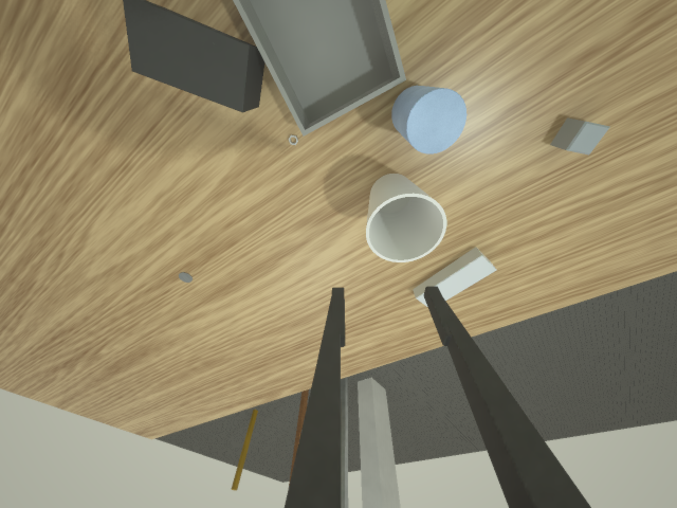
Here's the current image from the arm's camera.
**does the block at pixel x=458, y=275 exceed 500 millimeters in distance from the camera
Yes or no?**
No

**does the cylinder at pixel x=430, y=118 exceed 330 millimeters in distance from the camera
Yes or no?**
No

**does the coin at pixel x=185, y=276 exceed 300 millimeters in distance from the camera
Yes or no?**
Yes

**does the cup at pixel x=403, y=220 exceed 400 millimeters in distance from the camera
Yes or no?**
No

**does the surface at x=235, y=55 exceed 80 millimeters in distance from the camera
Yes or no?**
Yes

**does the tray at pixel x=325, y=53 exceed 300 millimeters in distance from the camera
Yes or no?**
No

